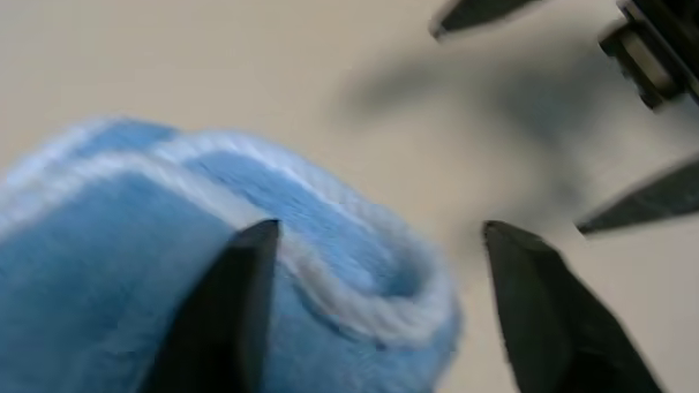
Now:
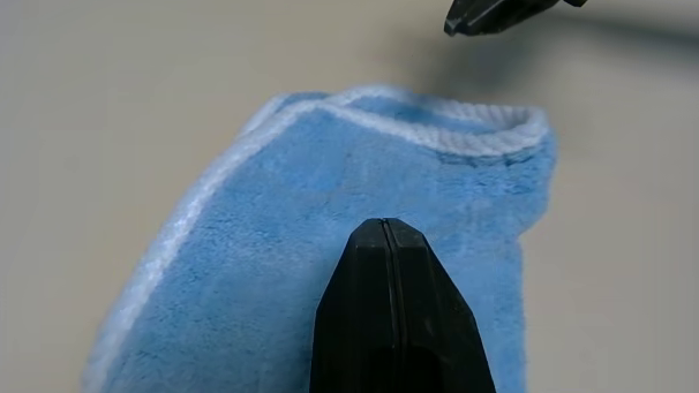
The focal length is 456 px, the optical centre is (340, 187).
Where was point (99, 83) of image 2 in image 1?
out of view
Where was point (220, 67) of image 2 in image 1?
[62, 37]
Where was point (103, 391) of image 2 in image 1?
out of view
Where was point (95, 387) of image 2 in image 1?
out of view
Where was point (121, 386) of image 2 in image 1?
out of view
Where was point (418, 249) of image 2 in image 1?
on the gripper
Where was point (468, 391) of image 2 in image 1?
on the gripper
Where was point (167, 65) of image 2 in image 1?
out of view
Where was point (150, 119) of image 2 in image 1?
out of view
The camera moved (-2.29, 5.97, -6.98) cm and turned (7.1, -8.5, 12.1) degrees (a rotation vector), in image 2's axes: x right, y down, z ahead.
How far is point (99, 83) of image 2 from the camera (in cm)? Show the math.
Match in image 1: out of view, so can't triangulate
Depth ≈ 27.9 cm
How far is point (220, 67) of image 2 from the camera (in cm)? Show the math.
Match in image 1: (62, 37)
Lens distortion: small
Corrected for the turn = (62, 37) rotated by (-7.1, 8.5, -12.1) degrees = (136, 154)
Parallax in y = 154 − 67 = 87 px
Pixels from centre = 154 − 187 = -33 px
Depth = (focal length × move down − pixels from centre × move ahead) ÷ parallax = (456 × 5.97 − (-33) × (-6.98)) ÷ 87 = (2722.32 − 230.34) ÷ 87 = 2491.98 ÷ 87 = 28.6 cm
